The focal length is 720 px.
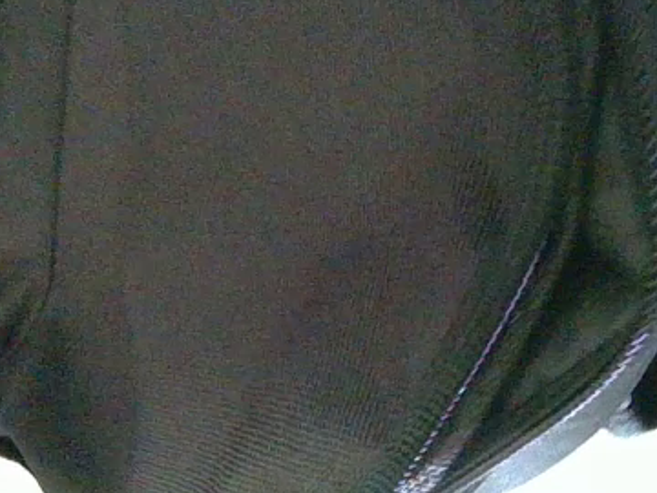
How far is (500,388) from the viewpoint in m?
0.115

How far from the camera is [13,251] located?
0.252 meters

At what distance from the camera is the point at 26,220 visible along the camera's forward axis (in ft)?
0.810

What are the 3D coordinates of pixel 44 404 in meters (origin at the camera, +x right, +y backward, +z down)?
(-0.094, -0.241, 0.053)

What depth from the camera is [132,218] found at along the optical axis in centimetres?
20.7

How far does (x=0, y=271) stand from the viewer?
0.255m

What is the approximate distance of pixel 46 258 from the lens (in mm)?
246

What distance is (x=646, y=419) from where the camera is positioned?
0.625 ft

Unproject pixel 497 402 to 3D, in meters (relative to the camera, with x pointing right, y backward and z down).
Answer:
(0.028, -0.115, 0.026)

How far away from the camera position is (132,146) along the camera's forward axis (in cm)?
20.7

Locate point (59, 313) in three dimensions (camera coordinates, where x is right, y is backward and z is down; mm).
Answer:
(-88, -240, 22)

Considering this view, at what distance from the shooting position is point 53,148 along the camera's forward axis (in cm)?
23.7
